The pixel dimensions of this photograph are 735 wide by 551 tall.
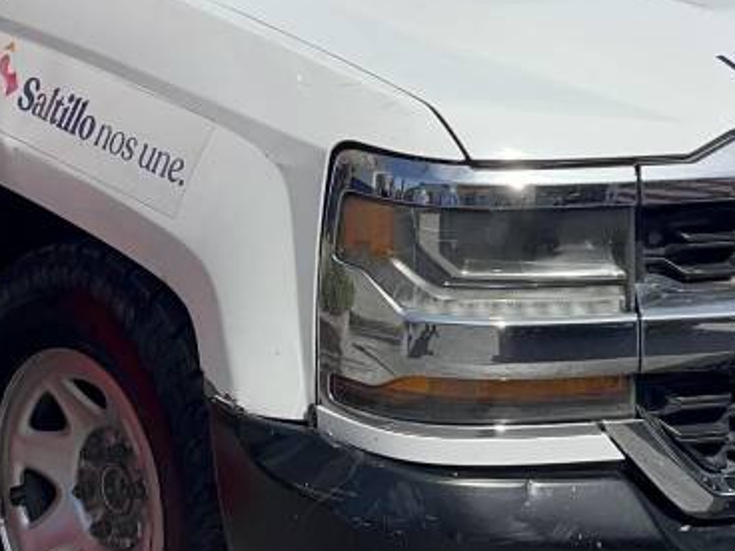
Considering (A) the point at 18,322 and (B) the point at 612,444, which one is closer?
(B) the point at 612,444

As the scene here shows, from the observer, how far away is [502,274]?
9.26 ft

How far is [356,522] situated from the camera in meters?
2.82

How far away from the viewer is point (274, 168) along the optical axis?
2.92 metres

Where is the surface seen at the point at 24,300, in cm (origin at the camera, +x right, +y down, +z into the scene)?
(-59, 4, 346)

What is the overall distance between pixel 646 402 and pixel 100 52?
3.48ft

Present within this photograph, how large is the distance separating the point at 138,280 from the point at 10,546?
716 millimetres

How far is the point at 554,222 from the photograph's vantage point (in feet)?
9.25

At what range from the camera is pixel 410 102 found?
2825 millimetres

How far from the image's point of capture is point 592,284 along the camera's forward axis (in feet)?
9.33

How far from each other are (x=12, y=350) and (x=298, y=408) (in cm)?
83

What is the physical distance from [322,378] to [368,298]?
147 millimetres

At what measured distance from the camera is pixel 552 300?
9.33ft

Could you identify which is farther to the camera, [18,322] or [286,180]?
[18,322]

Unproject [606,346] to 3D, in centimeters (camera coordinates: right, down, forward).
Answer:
(33, 10, 283)

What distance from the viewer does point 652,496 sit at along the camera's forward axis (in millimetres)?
2897

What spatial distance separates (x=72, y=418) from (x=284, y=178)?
2.60 feet

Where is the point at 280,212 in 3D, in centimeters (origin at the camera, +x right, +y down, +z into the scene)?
(-13, -9, 290)

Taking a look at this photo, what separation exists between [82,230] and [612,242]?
963 millimetres

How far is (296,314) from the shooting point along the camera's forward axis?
2.89 metres
